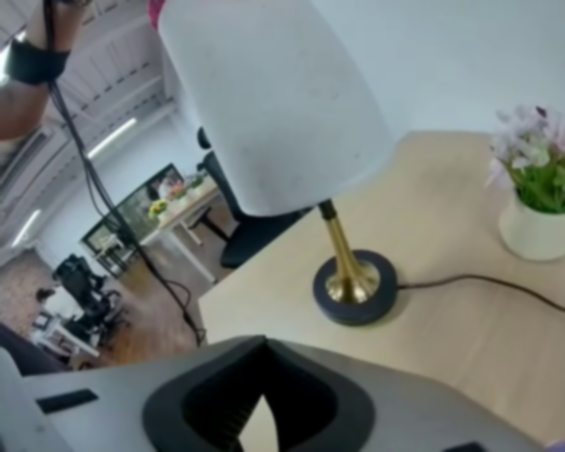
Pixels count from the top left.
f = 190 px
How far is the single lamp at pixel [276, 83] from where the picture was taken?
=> 99 mm.
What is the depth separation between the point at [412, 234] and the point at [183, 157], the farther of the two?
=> 3138 mm.
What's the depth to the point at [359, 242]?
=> 360 mm.
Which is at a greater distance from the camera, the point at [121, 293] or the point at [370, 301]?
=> The point at [121, 293].
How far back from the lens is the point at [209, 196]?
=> 1423 mm.
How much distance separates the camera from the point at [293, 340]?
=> 260 mm.
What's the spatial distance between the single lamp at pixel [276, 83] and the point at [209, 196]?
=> 1448 mm.
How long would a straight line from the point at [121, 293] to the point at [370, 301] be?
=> 3819 mm.
